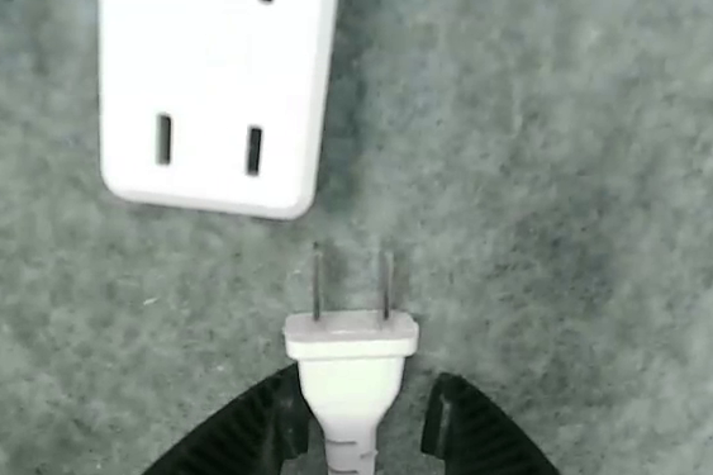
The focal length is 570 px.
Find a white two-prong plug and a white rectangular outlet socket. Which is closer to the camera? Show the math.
White two-prong plug: at (350, 354), depth: about 10.7 cm
White rectangular outlet socket: at (214, 79), depth: about 7.8 cm
Comparison: 7.8 < 10.7
Closer: white rectangular outlet socket
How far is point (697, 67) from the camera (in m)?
0.100
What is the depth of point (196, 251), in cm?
10.3
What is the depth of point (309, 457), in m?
0.125
